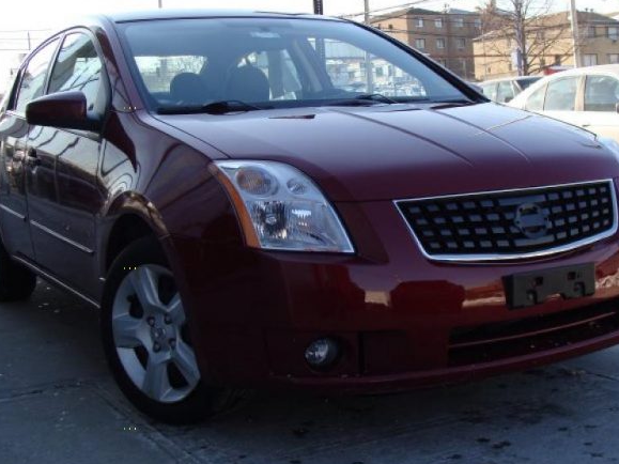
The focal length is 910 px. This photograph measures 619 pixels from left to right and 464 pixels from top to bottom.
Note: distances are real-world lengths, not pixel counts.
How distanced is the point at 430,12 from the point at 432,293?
7624 cm

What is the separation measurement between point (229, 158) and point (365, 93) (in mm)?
1324

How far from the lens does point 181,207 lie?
3220mm

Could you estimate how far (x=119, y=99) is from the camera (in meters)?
3.92

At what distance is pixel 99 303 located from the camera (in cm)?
391

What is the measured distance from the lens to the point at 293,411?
3630 mm

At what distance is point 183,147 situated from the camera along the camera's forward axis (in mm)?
3315

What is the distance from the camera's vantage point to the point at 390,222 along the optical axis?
295 centimetres

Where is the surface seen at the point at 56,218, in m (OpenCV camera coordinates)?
(-1.22, -0.06, 4.44)

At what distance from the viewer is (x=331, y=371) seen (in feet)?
9.77

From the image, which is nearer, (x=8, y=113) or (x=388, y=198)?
(x=388, y=198)

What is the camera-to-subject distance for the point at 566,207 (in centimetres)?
322

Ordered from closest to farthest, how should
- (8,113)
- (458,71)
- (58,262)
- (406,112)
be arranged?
(406,112), (58,262), (8,113), (458,71)

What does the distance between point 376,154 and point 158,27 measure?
1.70 meters

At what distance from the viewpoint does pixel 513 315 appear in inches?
119

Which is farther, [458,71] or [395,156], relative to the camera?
[458,71]

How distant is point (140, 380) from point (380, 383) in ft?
3.52

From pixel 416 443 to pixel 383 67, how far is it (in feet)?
6.69

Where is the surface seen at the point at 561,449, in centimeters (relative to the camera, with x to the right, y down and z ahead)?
(87, 75, 312)

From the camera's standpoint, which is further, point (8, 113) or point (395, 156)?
point (8, 113)

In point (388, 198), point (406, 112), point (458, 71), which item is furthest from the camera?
point (458, 71)

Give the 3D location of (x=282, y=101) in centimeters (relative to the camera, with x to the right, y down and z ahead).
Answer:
(-12, -58, 406)

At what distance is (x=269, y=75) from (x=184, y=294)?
143 centimetres
